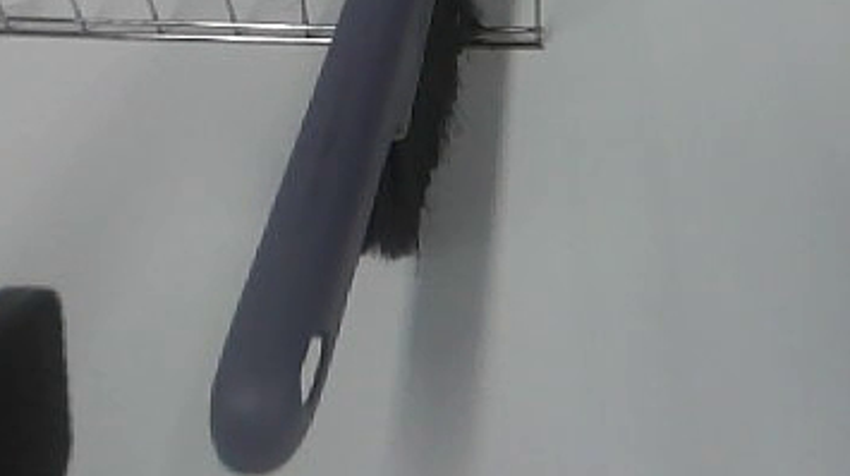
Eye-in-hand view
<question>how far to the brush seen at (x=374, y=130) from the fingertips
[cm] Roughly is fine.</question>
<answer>around 29 cm</answer>
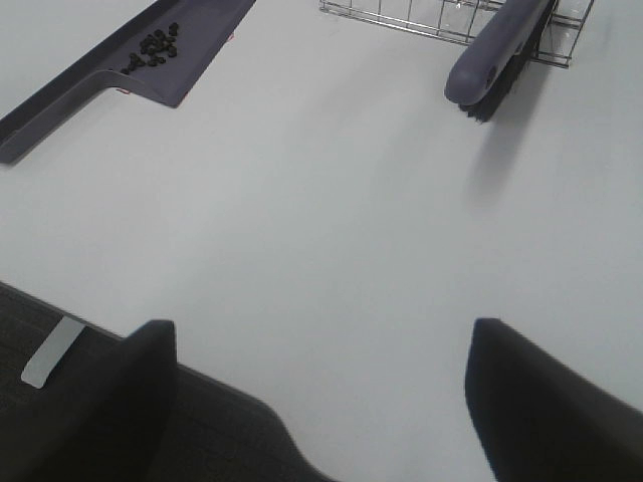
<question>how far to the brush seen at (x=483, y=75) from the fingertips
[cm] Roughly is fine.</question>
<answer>around 28 cm</answer>
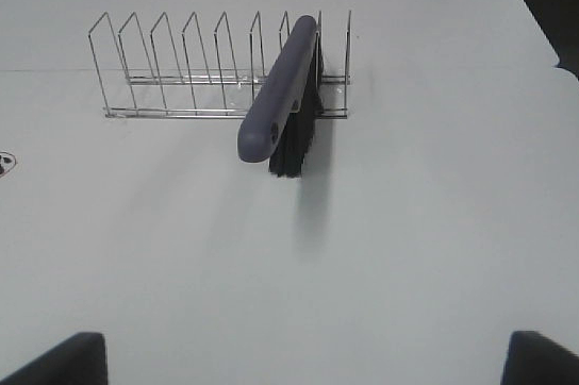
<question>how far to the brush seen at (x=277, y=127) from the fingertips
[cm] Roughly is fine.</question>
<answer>around 32 cm</answer>
